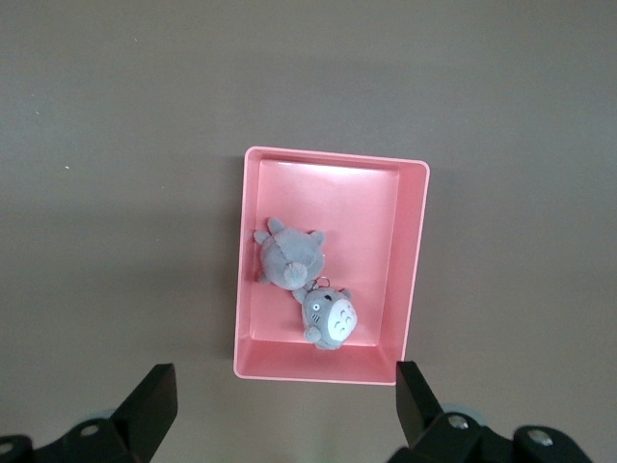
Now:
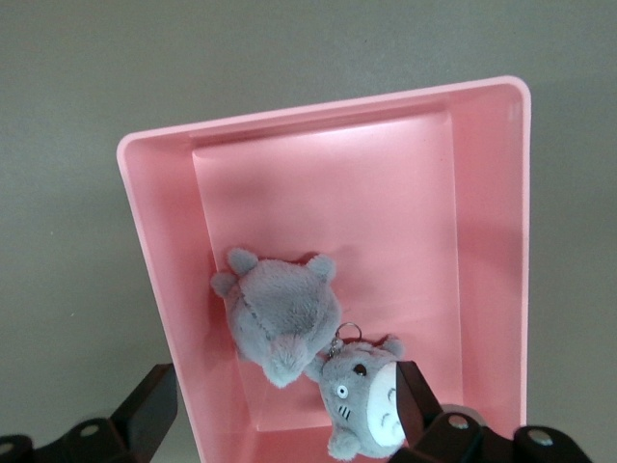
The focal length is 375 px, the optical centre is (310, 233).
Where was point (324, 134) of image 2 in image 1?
[333, 168]
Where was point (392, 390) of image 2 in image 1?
[343, 311]
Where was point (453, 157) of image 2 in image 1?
[397, 195]
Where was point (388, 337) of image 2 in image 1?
[345, 289]
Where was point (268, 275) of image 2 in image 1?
[291, 233]
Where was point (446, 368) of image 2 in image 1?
[373, 316]
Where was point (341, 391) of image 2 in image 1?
[315, 307]
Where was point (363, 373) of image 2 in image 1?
[330, 299]
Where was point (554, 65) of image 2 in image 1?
[452, 161]
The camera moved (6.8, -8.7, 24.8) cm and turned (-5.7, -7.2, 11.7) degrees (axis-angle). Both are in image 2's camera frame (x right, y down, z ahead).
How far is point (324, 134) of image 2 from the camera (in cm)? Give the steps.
Same point in image 1: (333, 168)
Lens distortion: small
With the camera's turn undone = (333, 168) rotated by (5.7, 7.2, -11.7) degrees = (364, 119)
Shift in x = 364 − 324 = 40 px
Pixels from centre = 364 − 310 = 54 px
Depth = (focal length × move right − pixels from centre × move ahead) / shift = (375 × 6.8 − 54 × 24.8) / 40 = (2550 − 1339.2) / 40 = 1210.8 / 40 = 30.3 cm
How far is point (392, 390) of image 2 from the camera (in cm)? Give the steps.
Same point in image 1: (343, 311)
Lens distortion: small
With the camera's turn undone = (343, 311) rotated by (5.7, 7.2, -11.7) degrees = (402, 261)
Shift in y = 261 − 390 = -129 px
Pixels from centre = 261 − 233 = 28 px
Depth = (focal length × move down − pixels from centre × move ahead) / shift = (375 × (-8.7) − 28 × 24.8) / (-129) = (-3262.5 − 694.4) / (-129) = -3956.9 / (-129) = 30.7 cm
